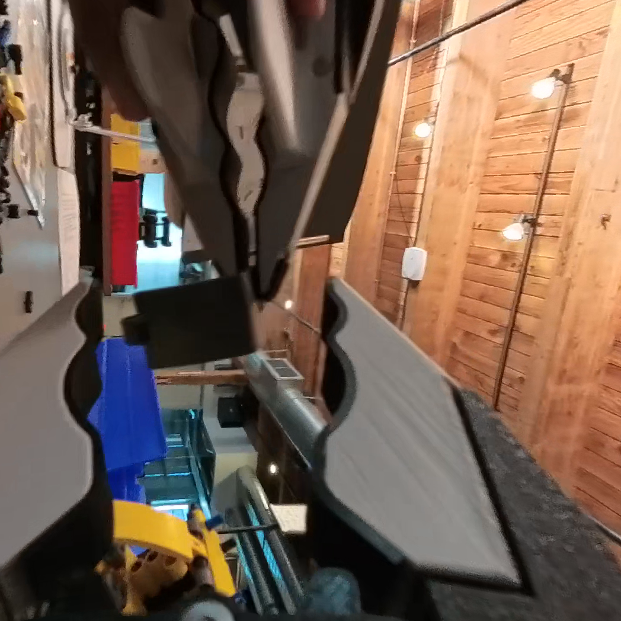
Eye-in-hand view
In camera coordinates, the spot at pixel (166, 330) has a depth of 13.3 centimeters.
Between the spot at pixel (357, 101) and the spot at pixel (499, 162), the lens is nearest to the spot at pixel (357, 101).
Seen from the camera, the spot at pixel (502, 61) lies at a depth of 375.6 centimeters.
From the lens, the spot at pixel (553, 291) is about 289.7 centimeters away.
